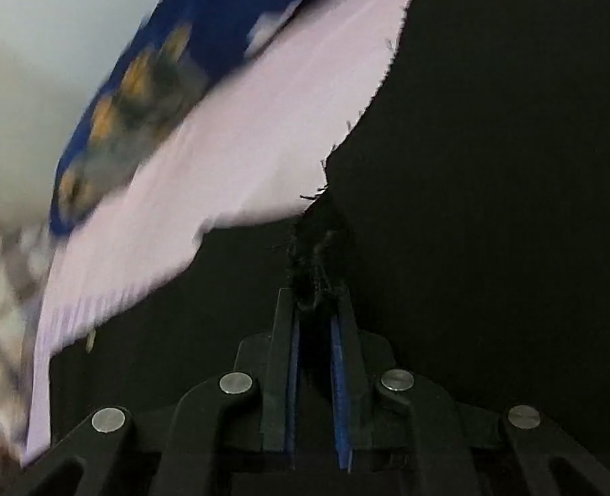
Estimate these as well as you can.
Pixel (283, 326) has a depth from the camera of 4 in.
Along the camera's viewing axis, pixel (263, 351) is 4 in out.
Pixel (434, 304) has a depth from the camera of 5 in.
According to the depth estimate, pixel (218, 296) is 11 in from the camera.
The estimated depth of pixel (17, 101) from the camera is 25 in.
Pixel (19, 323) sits 27 in from the camera.
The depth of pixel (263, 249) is 11 in.
